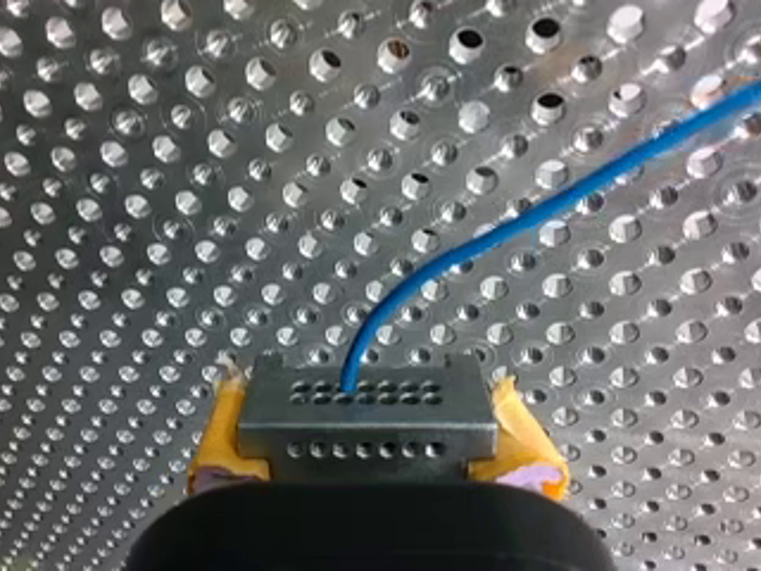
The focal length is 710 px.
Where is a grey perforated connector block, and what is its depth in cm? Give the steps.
Pixel: (400, 431)
Edge pixels: (241, 417), (493, 417)
Apparent size = 493 - 241 = 252 px
True size ≈ 4.3 cm
Depth = focal length * true size / apparent size = 710 * 4.3 / 252 = 12.1 cm
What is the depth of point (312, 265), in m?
0.250
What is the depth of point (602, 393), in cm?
25.5
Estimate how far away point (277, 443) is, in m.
0.121
